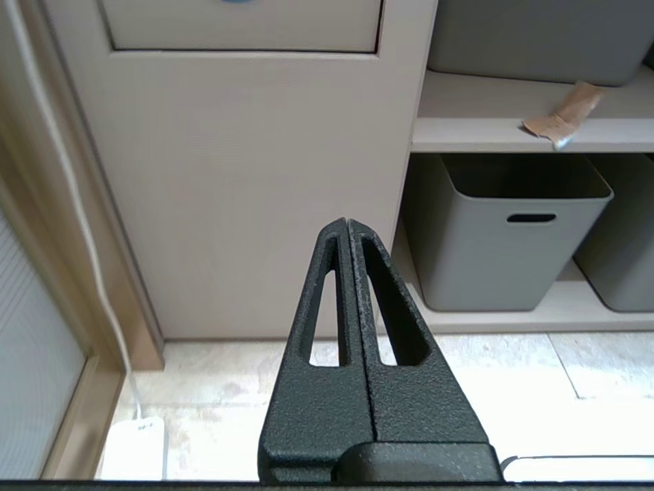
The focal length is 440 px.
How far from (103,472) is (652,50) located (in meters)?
1.161

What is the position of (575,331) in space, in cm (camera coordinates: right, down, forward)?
(51.2, 17.8, 93.5)

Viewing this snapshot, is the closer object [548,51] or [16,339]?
[16,339]

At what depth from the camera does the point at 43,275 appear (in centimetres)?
58.8

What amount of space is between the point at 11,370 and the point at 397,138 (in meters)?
0.563

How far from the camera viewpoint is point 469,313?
2.991ft

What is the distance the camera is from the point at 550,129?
633mm

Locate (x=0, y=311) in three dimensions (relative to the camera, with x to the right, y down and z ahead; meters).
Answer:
(-0.386, 0.078, 0.506)

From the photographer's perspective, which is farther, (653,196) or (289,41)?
(653,196)

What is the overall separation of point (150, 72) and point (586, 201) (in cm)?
65.2

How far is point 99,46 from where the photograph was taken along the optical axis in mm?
473

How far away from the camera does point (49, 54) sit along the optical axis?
0.451m

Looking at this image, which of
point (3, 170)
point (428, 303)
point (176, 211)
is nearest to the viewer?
point (3, 170)

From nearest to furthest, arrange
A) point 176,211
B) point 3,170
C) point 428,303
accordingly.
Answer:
point 3,170, point 176,211, point 428,303

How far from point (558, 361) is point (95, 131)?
35.10 inches

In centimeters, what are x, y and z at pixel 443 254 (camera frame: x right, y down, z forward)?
(20.5, 1.5, 79.8)

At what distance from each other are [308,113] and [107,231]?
0.322 meters

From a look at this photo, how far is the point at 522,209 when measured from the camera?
2.332ft

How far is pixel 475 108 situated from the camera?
679 millimetres

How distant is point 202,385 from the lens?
2.675ft

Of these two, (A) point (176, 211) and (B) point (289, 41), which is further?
(A) point (176, 211)

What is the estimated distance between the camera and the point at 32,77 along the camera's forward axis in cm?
42.4

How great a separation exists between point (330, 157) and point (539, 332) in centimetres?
62.1
